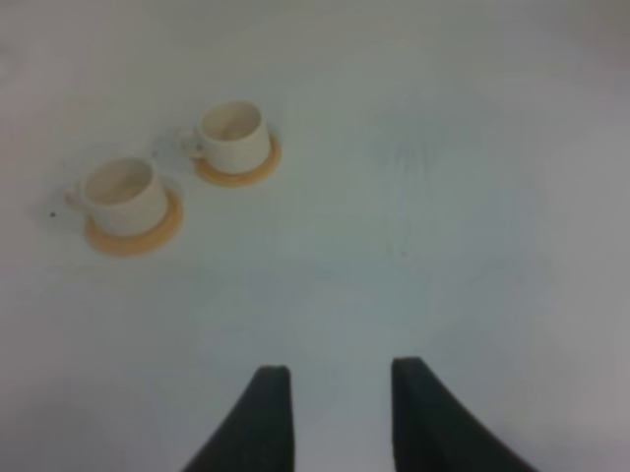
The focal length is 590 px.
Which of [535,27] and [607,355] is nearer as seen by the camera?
[607,355]

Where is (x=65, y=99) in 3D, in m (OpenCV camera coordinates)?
(-0.233, -0.132, 0.564)

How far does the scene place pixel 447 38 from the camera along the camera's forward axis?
0.588 meters

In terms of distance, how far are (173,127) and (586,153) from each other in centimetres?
34.7

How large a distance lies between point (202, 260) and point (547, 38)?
398 millimetres

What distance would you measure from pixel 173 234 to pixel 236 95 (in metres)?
0.169

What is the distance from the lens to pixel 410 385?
10.2cm

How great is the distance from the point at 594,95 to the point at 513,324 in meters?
0.255

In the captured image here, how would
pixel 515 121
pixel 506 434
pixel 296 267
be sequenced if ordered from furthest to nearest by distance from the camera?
pixel 515 121 > pixel 296 267 > pixel 506 434

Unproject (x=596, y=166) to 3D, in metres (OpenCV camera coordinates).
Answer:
(0.221, -0.057, 0.467)

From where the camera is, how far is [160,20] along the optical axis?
64.3 cm

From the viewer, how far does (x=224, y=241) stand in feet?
1.450

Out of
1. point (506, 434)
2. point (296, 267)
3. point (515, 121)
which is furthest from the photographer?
point (515, 121)

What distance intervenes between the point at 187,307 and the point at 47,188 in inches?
7.05

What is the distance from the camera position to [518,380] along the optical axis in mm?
359

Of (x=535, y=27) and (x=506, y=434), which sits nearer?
(x=506, y=434)

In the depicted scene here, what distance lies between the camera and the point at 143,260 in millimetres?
436

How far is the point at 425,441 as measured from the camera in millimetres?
88

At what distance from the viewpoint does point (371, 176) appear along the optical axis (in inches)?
18.70

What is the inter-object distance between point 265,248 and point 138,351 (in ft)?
0.372

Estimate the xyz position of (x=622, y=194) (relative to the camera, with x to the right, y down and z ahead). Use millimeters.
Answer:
(231, -34, 448)

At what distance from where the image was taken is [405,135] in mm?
504

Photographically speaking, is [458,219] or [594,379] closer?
[594,379]
